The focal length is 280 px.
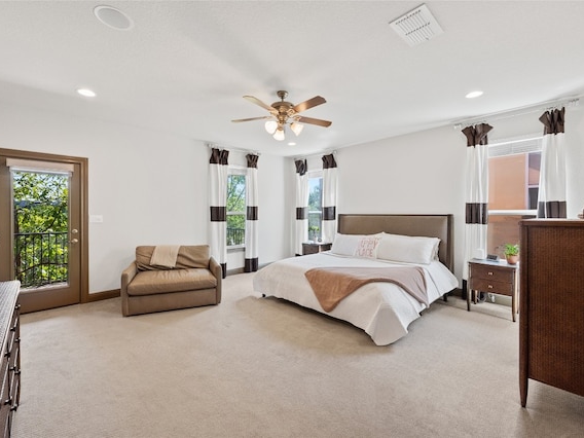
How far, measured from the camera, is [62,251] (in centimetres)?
369

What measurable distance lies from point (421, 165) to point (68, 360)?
198 inches

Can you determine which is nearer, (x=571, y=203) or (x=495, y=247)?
(x=571, y=203)

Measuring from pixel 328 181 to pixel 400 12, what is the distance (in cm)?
393

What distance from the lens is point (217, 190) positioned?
5193 mm

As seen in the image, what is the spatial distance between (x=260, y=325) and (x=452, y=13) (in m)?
3.19

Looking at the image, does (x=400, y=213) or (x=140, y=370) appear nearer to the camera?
(x=140, y=370)

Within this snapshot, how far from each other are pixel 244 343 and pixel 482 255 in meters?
3.31

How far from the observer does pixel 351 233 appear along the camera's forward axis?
531cm

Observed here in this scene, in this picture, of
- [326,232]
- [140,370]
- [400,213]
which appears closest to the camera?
[140,370]

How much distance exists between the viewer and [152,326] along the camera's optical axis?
10.1 feet

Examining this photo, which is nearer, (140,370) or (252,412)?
(252,412)

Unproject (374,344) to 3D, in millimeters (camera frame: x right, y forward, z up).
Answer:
(795, 2727, -1218)

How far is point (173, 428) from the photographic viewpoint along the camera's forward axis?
5.42ft

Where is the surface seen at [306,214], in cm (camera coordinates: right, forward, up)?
(33, 638, 10)

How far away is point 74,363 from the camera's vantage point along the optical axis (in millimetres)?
2309

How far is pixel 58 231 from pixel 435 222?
535 centimetres

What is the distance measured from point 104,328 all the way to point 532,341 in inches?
150

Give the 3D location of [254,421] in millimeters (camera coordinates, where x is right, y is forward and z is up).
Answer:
(-236, 1725, -1252)

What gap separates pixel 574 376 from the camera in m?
1.72

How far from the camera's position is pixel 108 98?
3141 millimetres

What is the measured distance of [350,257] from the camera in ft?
14.8

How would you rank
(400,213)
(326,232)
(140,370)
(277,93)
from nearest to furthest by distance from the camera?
(140,370)
(277,93)
(400,213)
(326,232)
